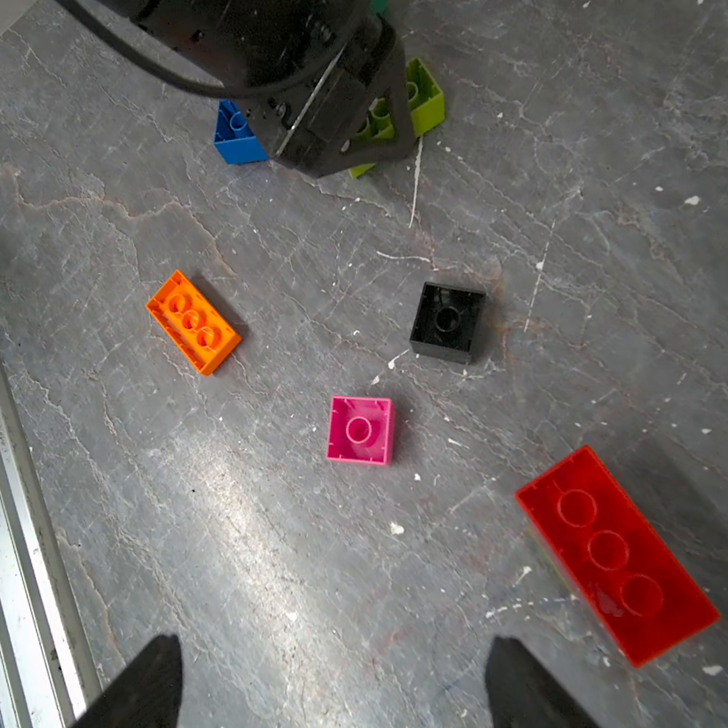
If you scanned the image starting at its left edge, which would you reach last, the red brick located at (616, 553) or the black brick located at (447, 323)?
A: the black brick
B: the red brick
B

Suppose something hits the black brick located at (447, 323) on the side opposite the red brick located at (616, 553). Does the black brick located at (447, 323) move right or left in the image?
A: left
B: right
B

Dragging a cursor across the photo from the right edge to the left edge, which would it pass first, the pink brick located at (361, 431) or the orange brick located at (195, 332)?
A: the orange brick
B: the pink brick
B

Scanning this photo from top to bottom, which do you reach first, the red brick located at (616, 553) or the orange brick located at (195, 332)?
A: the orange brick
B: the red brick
A

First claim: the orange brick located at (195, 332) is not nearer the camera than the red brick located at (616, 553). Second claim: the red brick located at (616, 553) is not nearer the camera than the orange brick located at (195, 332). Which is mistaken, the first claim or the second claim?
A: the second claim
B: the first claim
A

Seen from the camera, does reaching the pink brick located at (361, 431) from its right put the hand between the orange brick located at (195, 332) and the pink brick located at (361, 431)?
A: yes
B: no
B

